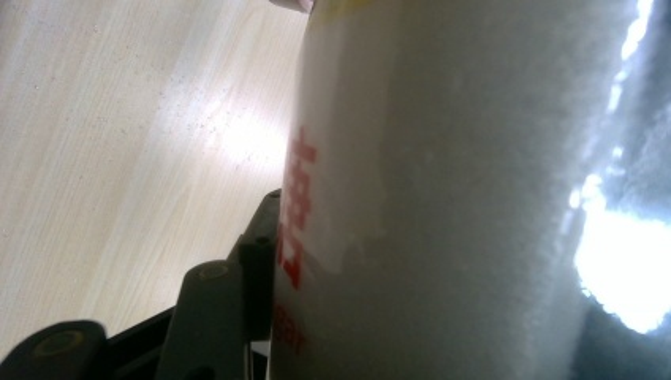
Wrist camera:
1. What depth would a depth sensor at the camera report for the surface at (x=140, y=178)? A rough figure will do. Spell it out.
Nine inches.
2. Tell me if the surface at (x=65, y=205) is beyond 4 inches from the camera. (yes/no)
Yes.
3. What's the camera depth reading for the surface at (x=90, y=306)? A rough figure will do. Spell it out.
Nine inches.
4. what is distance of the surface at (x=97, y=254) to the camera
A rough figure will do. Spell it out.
Eight inches.
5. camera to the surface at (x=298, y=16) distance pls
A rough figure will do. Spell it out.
Fourteen inches.
